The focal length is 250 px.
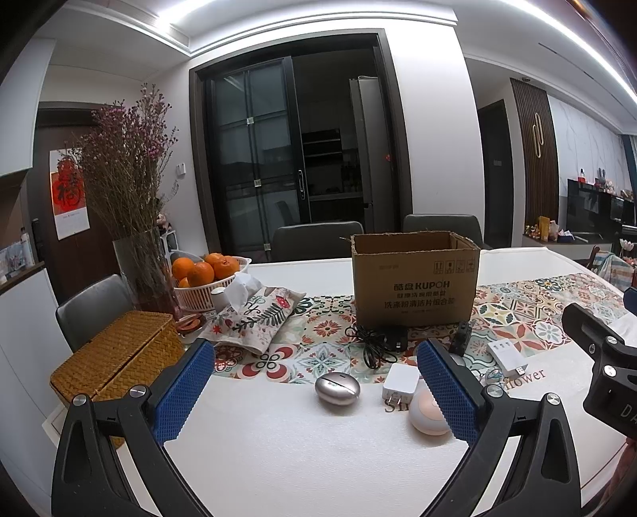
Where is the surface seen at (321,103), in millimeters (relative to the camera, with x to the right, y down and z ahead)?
(74, -2171, 2640)

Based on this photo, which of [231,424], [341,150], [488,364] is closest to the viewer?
[231,424]

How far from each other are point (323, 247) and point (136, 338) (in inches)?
28.73

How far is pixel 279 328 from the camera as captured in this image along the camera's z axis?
1.598ft

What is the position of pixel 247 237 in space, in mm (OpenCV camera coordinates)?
(-544, -266, 1898)

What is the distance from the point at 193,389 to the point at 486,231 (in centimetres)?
411.0

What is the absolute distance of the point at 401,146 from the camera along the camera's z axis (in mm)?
1395

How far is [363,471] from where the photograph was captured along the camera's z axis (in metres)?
0.194

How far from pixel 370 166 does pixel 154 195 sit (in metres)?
1.603

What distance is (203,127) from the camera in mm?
1555

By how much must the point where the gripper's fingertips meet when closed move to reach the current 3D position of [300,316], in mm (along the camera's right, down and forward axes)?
(-32, 65, 392)

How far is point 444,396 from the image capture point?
76mm

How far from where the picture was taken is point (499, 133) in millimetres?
2187

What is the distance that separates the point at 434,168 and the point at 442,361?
1694 mm

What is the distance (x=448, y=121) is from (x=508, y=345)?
161.7 cm

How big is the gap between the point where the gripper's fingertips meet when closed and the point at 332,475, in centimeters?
19.7

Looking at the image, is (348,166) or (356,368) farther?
(348,166)

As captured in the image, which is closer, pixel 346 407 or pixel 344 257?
pixel 346 407

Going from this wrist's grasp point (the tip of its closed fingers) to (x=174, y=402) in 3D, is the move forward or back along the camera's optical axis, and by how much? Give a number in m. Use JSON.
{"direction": "back", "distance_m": 0.063}

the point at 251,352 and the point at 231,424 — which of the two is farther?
the point at 251,352

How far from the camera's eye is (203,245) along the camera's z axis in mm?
1839

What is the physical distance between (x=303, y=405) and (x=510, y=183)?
11.297ft

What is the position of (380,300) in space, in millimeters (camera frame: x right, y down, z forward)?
(111, 52, 413)

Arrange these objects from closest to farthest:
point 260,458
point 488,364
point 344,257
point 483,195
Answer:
point 260,458 → point 488,364 → point 344,257 → point 483,195

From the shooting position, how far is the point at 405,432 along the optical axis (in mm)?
232

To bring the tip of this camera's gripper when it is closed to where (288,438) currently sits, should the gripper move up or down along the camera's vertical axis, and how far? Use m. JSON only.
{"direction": "down", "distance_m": 0.171}

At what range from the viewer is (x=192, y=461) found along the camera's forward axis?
0.204 metres
